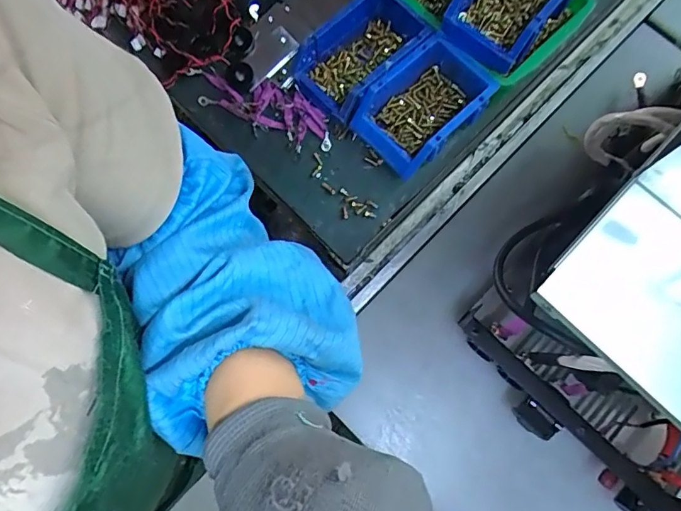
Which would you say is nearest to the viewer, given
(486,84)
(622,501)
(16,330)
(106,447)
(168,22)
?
(16,330)

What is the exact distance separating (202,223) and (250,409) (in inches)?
4.46

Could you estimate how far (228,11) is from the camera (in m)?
0.647

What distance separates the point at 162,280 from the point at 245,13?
535 millimetres

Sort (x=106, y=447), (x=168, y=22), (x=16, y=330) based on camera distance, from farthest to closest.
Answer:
(x=168, y=22), (x=106, y=447), (x=16, y=330)

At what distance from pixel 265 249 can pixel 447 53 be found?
0.453 meters

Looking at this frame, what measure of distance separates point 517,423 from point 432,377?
11.3 centimetres

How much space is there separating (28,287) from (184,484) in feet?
1.003

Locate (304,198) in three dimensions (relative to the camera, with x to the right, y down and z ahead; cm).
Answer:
(-4.6, -7.4, 64.1)

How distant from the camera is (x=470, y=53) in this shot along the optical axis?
603 millimetres

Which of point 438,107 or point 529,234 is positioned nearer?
point 529,234

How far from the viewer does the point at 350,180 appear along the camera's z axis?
639 mm

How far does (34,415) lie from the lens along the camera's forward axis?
20.1 cm

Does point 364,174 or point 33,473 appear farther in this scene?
point 364,174

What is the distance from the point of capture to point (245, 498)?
200 mm

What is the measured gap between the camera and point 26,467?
20.3 centimetres

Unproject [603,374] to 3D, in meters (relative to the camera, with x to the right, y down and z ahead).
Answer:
(0.239, 0.108, 0.446)

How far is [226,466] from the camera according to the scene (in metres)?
0.220

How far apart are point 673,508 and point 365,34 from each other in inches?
25.73

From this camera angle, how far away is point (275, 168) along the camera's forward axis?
25.62 inches

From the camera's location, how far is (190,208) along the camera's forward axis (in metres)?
0.294

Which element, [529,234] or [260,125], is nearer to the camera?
[529,234]

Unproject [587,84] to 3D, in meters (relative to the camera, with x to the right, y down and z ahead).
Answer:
(0.362, -0.251, 0.708)
